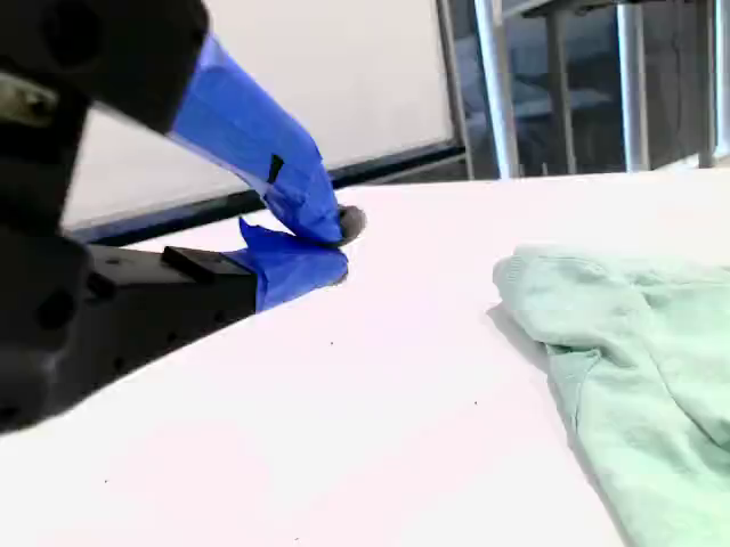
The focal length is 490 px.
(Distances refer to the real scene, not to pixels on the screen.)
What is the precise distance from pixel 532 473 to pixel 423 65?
1.163m

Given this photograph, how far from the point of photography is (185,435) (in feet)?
0.663

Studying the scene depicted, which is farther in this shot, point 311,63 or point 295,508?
point 311,63

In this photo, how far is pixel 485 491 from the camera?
0.138 m

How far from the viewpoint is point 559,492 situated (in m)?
0.132

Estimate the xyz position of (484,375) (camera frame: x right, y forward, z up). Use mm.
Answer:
(38, 198, -50)

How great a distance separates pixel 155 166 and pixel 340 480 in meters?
0.843

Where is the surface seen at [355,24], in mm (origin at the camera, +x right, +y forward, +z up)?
(-73, 1037, 549)

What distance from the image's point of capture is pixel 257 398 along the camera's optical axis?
8.64 inches

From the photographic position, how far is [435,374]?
20.7cm

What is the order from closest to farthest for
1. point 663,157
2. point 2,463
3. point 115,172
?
point 2,463, point 115,172, point 663,157

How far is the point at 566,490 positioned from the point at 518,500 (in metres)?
0.013

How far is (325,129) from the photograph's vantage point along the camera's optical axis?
3.369 ft

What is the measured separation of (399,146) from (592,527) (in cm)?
109.3

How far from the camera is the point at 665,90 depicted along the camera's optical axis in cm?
174.8

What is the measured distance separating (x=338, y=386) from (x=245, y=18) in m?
0.912

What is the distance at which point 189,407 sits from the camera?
226 millimetres

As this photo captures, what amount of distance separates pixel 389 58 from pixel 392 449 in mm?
1092

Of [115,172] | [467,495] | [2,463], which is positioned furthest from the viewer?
[115,172]

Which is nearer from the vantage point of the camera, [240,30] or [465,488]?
[465,488]

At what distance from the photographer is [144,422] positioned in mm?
221

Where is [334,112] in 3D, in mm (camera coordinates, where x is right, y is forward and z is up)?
(-117, 1034, 351)

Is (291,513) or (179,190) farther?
(179,190)
